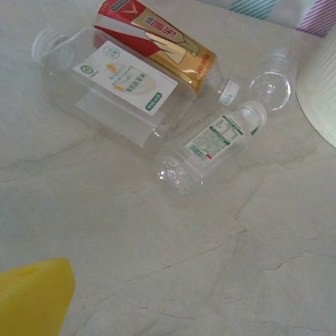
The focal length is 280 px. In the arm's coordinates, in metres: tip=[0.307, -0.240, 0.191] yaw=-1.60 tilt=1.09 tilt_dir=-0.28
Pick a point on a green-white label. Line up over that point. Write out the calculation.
Green-white label: pixel (209, 143)
Where the gripper would land: (123, 316)
Error right in the picture ~ 0.048 m
Error up in the picture ~ 0.143 m
Picture right, in the arm's axes = (cos(yaw), sin(yaw)) = (cos(-1.60), sin(-1.60)) = (-0.029, -1.000)
Picture up, in the arm's axes = (-sin(yaw), cos(yaw)) = (1.000, -0.029)
Move = error right * picture right + error up * picture up = 0.048 * (-0.029, -1.000) + 0.143 * (1.000, -0.029) = (0.142, -0.052) m
New position = tip + move = (0.307, -0.240) + (0.142, -0.052) = (0.449, -0.292) m
Length of the move = sqrt(0.142**2 + (-0.052)**2) = 0.151 m
Lined up before the move (within 0.02 m)? 0.151 >= 0.02, so no
